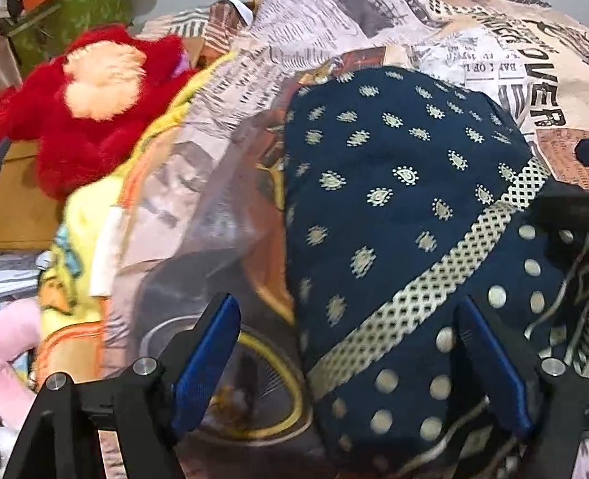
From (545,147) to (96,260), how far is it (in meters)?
0.384

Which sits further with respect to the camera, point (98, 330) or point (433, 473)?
point (98, 330)

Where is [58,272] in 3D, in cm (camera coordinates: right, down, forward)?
(-16.2, 2.6, 19.1)

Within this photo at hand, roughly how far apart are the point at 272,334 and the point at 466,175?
5.26 inches

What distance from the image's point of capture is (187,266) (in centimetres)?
18.4

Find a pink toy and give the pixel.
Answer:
[5,350]

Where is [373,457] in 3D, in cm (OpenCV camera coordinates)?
(2.6, 8.5, 11.0)

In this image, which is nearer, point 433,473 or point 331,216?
point 433,473

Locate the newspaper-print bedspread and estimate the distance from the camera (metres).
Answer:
(459, 15), 0.423 metres

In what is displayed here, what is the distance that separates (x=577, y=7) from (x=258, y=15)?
1645 millimetres

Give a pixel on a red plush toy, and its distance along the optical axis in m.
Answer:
[87,112], 0.322 m

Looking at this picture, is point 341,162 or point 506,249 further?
point 341,162

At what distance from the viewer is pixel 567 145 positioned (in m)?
0.250

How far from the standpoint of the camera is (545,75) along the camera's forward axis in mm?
269

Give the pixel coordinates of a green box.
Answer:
(66, 0)

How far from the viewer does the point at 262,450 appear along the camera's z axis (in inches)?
6.53

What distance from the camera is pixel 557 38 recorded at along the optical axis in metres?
0.313

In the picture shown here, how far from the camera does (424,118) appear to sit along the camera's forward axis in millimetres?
168

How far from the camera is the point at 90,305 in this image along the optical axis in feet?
0.567

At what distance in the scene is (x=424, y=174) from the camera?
15.2 cm

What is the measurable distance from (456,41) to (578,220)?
310 mm
